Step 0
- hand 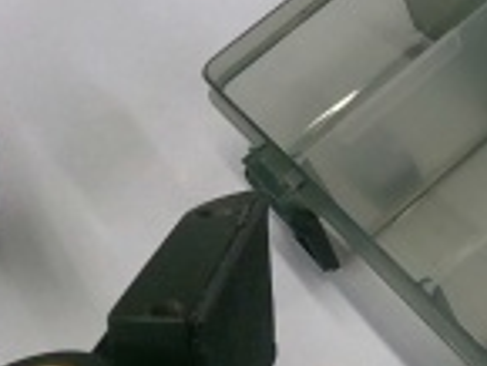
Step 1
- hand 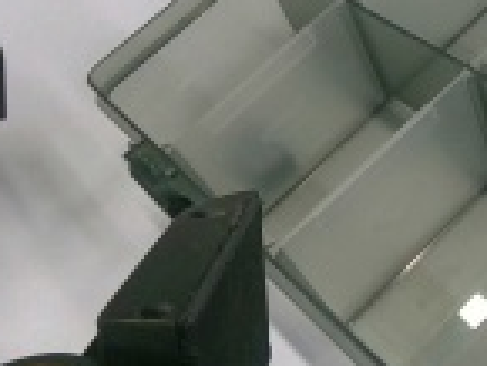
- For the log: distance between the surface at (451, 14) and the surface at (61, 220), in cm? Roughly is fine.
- Roughly 15 centimeters
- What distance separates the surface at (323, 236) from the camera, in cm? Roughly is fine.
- Roughly 17 centimeters
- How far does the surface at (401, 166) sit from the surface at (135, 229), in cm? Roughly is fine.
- Roughly 11 centimeters
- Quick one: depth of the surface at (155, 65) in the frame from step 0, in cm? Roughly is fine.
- Roughly 29 centimeters
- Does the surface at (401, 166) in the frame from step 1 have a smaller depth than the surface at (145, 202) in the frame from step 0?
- Yep
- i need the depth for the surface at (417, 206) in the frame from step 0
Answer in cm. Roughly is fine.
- Roughly 20 centimeters
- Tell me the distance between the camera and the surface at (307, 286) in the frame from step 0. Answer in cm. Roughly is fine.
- Roughly 20 centimeters
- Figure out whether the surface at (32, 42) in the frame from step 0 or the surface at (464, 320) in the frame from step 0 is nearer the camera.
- The surface at (464, 320) in the frame from step 0
